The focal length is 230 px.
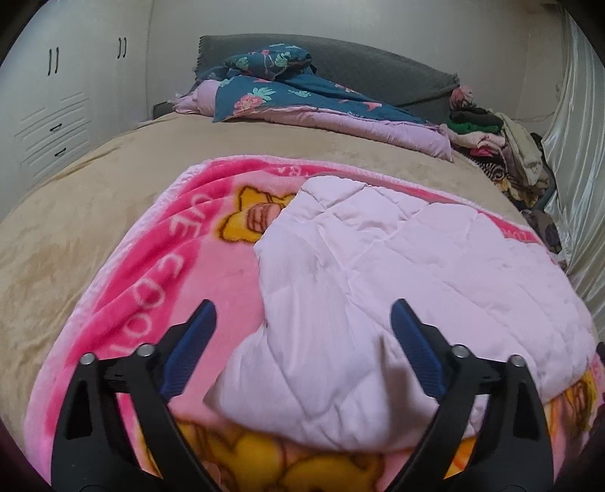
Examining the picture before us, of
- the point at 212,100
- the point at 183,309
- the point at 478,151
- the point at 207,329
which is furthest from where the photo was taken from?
the point at 478,151

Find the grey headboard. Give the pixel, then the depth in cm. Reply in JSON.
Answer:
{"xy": [378, 64], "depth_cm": 133.9}

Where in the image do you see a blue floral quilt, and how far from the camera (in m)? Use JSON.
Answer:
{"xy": [302, 94], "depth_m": 0.968}

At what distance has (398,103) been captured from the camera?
1461mm

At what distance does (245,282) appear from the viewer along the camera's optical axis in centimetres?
25.8

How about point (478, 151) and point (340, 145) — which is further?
point (478, 151)

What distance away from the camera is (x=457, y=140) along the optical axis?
1298 mm

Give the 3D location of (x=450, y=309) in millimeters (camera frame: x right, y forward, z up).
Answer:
(111, 143, -51)

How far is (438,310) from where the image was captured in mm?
144

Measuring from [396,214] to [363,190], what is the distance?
0.166 feet

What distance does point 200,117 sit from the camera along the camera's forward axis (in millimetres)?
1035

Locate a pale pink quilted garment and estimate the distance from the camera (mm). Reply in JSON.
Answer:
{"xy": [378, 273], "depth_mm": 180}

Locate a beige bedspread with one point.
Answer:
(94, 197)

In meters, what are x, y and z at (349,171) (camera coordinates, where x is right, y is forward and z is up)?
(0.115, 0.542, 0.169)

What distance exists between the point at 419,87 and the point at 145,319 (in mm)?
2063

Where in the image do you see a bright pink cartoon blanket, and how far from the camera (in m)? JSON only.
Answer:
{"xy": [159, 273], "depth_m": 0.234}

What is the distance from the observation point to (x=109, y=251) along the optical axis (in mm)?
266

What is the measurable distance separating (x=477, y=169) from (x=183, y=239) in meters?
1.44

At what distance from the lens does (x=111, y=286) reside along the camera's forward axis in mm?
212

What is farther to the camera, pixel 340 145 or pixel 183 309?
pixel 340 145

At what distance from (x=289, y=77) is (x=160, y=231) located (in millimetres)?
1189

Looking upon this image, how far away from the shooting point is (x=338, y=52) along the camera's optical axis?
1323 mm
